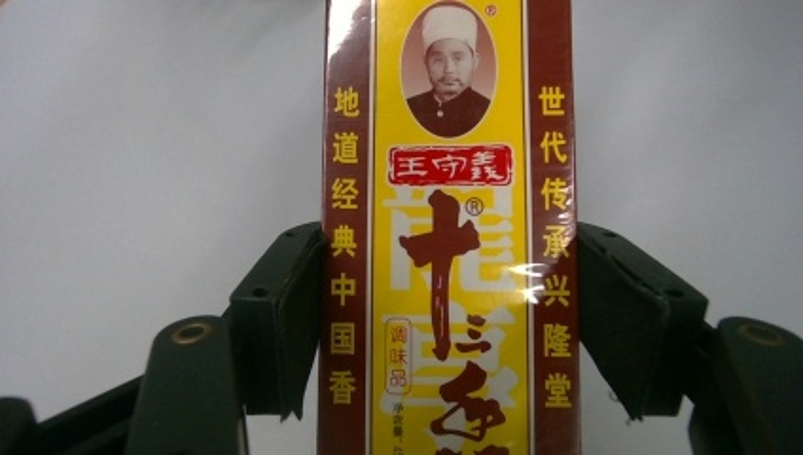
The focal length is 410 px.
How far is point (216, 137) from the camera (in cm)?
19.4
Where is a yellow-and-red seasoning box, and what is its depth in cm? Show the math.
Location: (449, 338)
Opposite edges: (324, 227), (574, 227)
Size in pixels = 574 - 324 = 250 px
Actual size ≈ 5.1 cm
Distance = focal length * actual size / size in pixels = 410 * 5.1 / 250 = 8.4 cm
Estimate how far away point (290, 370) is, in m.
0.069
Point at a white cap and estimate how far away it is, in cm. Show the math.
Location: (449, 23)
Opposite edges: (422, 29), (475, 27)
Size in pixels = sqrt((475 - 422)^2 + (29 - 27)^2) = 53 px
Actual size ≈ 1.1 cm
Distance = focal length * actual size / size in pixels = 410 * 1.1 / 53 = 8.5 cm
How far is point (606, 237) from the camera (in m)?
0.082
